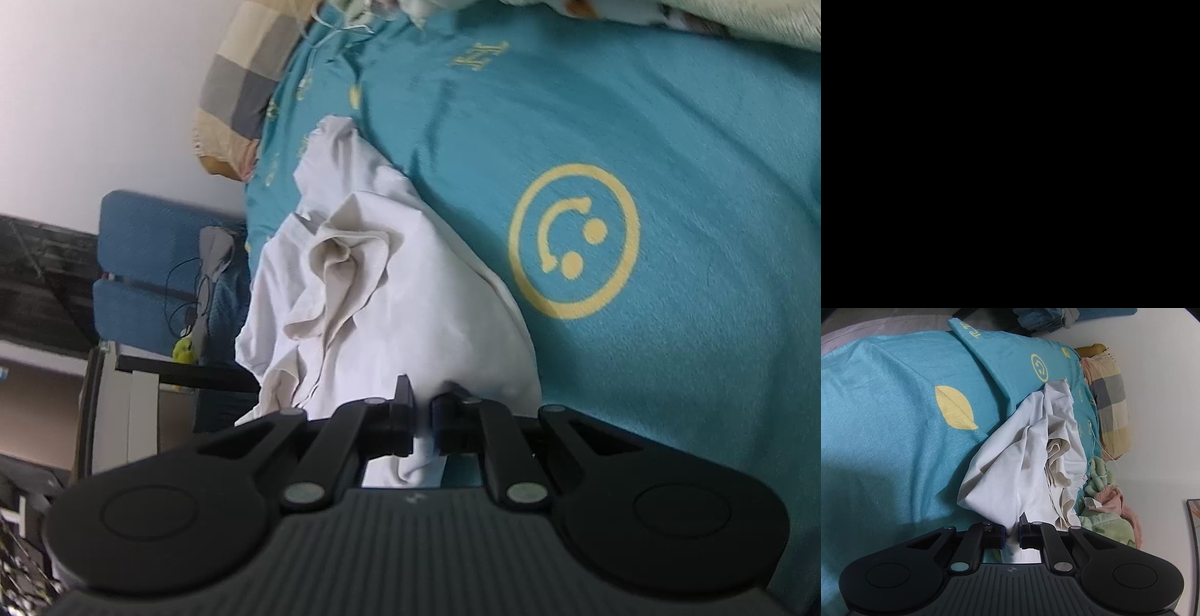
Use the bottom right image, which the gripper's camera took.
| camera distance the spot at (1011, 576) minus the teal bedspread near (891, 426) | -60 mm |
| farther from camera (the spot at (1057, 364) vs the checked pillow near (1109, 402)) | the checked pillow near (1109, 402) |
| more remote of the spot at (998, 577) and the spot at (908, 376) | the spot at (908, 376) |
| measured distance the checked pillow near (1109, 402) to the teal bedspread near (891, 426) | 1056 mm |
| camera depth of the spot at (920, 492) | 129 mm |
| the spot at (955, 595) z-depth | 44 mm |
